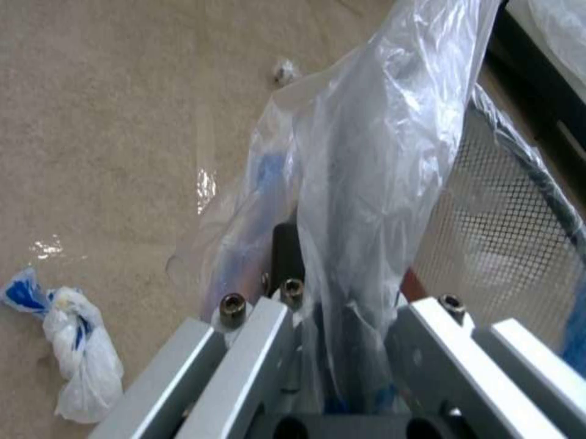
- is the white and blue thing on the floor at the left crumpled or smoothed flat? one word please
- crumpled
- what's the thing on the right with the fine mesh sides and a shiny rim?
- it looks like a mesh wastebasket.
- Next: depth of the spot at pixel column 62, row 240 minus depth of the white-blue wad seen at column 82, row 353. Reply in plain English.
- It's 7.9cm farther away.
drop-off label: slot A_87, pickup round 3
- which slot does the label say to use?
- slot A_87
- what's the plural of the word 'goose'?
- the plural of 'goose' is 'geese'.
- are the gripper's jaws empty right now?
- no, there's a clear plastic bag between them.
